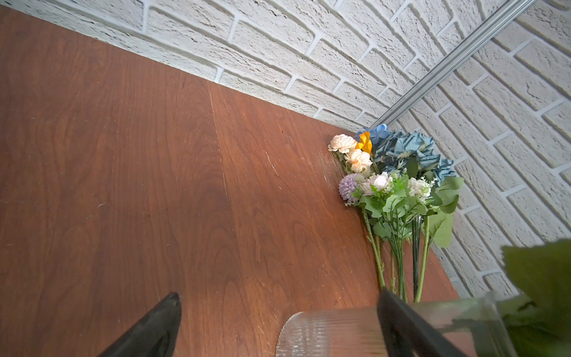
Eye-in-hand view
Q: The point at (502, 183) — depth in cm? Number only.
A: 49.9
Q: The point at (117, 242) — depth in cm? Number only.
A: 19.8
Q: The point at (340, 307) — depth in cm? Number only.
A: 30.0
